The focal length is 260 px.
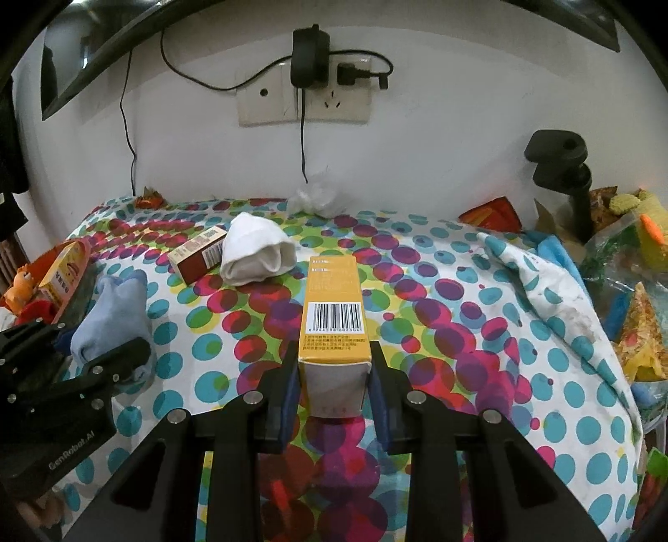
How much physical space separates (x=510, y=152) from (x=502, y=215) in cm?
8.6

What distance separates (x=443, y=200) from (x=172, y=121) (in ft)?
1.379

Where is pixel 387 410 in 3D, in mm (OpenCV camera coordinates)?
(17, 41, 74)

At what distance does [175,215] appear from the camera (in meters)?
0.337

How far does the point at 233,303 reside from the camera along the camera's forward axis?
203 millimetres

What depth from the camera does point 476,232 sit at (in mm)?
288

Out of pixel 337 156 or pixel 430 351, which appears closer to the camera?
pixel 430 351

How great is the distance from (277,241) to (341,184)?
159mm

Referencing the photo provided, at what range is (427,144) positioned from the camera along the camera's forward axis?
0.851 ft

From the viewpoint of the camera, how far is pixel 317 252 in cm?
25.5

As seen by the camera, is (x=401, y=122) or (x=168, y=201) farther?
(x=168, y=201)

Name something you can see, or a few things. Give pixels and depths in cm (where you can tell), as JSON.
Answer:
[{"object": "black clamp", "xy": [564, 175]}, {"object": "yellow box", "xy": [336, 313], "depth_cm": 11.8}]

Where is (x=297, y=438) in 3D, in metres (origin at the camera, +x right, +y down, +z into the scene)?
(-0.020, 0.086, 0.123)

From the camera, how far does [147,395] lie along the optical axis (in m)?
0.133

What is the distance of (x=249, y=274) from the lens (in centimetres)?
21.0

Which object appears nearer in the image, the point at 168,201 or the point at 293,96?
the point at 293,96

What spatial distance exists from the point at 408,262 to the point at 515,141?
21.7cm

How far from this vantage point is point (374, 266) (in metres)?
0.237
